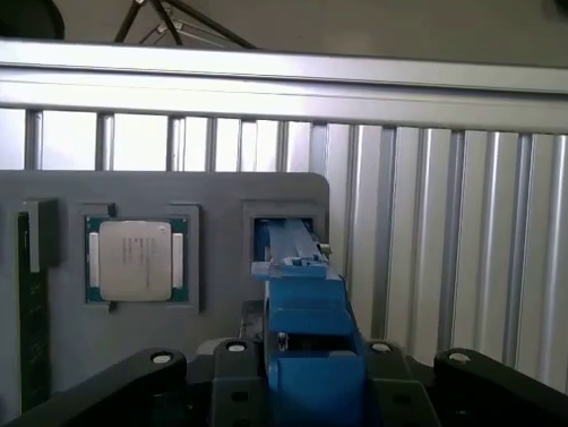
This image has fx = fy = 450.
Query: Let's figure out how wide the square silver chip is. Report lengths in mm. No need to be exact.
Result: 38
